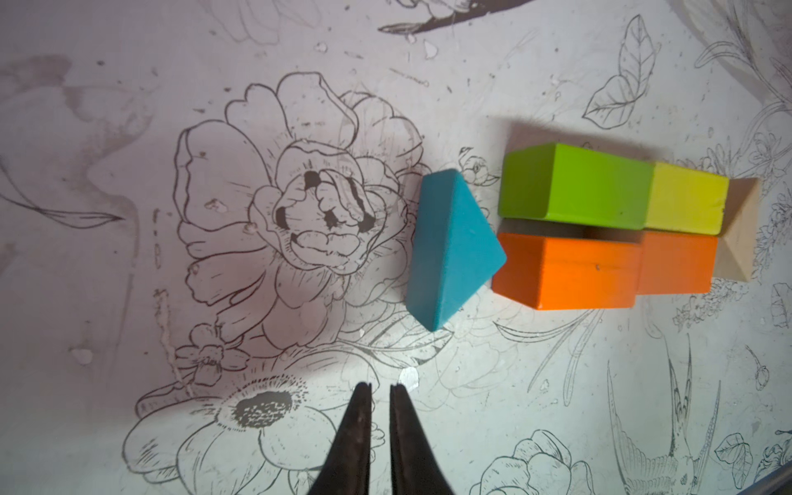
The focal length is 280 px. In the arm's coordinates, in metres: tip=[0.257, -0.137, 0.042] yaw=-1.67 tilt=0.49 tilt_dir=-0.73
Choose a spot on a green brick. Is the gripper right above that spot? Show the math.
Green brick: at (562, 182)
Where the gripper would land: (360, 353)
Error right in the picture ≈ 0.077 m
Error up in the picture ≈ 0.072 m
Picture right, in the arm's axes = (cos(yaw), sin(yaw)) = (cos(-1.67), sin(-1.67)) = (-0.099, -0.995)
Picture up, in the arm's axes = (-sin(yaw), cos(yaw)) = (0.995, -0.099)
Move = error right * picture right + error up * picture up = 0.077 * (-0.099, -0.995) + 0.072 * (0.995, -0.099) = (0.064, -0.084) m
Target = tip + move = (0.257, -0.137) + (0.064, -0.084) = (0.321, -0.221) m
Length of the move = sqrt(0.064^2 + (-0.084)^2) = 0.106 m
Lined up (within 0.02 m)? 0.106 >= 0.02, so no
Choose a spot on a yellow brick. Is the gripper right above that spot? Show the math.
Yellow brick: at (689, 193)
Where the gripper would land: (360, 353)
Error right in the picture ≈ 0.161 m
Error up in the picture ≈ 0.069 m
Picture right, in the arm's axes = (cos(yaw), sin(yaw)) = (cos(-1.67), sin(-1.67)) = (-0.099, -0.995)
Picture up, in the arm's axes = (-sin(yaw), cos(yaw)) = (0.995, -0.099)
Move = error right * picture right + error up * picture up = 0.161 * (-0.099, -0.995) + 0.069 * (0.995, -0.099) = (0.053, -0.167) m
Target = tip + move = (0.257, -0.137) + (0.053, -0.167) = (0.310, -0.304) m
Length of the move = sqrt(0.053^2 + (-0.167)^2) = 0.175 m
Lined up (within 0.02 m)? 0.175 >= 0.02, so no
